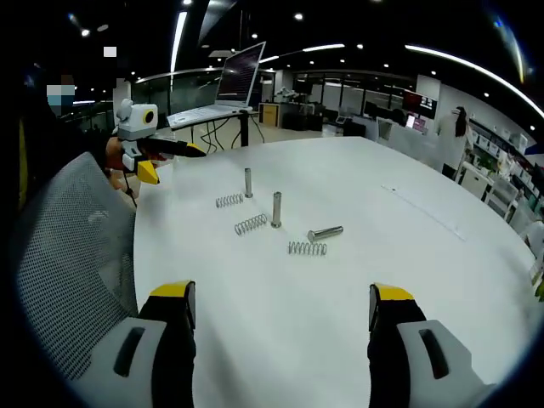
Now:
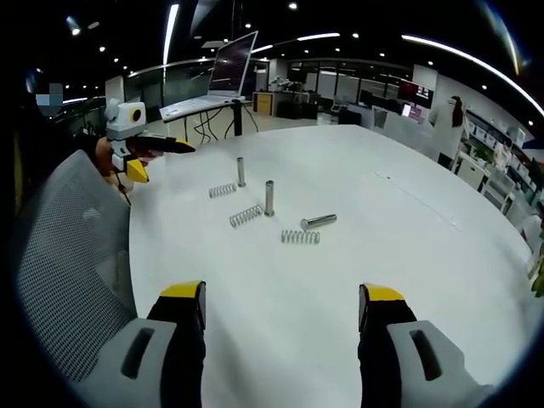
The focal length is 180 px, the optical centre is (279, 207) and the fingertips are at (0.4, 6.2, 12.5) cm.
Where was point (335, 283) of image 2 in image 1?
[341, 293]
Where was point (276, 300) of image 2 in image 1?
[282, 310]
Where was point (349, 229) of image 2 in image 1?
[355, 241]
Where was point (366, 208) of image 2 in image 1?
[372, 220]
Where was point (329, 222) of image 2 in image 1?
[335, 234]
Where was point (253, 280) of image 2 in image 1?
[259, 289]
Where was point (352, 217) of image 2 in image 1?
[358, 228]
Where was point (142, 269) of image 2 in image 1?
[147, 274]
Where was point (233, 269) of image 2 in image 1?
[238, 277]
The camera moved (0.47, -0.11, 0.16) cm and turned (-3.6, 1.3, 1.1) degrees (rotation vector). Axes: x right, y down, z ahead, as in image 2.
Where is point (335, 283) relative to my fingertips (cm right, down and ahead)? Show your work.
Match in image 1: (341, 293)
Lens distortion: too large to triangulate
Depth by eye ≈ 19.5 cm
Right of the camera ≈ 6.7 cm
Down from the camera ≈ 9.0 cm
From the fingertips = (right, down, depth) − fingertips = (6.7, 9.0, 19.5) − (0.4, 6.2, 12.5) = (6.3, 2.8, 7.0) cm
If I closed now, would that point be between the fingertips? no
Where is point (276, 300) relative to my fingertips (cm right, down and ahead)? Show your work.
Match in image 1: (282, 310)
Lens distortion: too large to triangulate
Depth by eye ≈ 17.7 cm
Right of the camera ≈ -0.3 cm
Down from the camera ≈ 10.0 cm
From the fingertips = (right, down, depth) − fingertips = (-0.3, 10.0, 17.7) − (0.4, 6.2, 12.5) = (-0.7, 3.8, 5.2) cm
If I closed now, would that point be between the fingertips? no
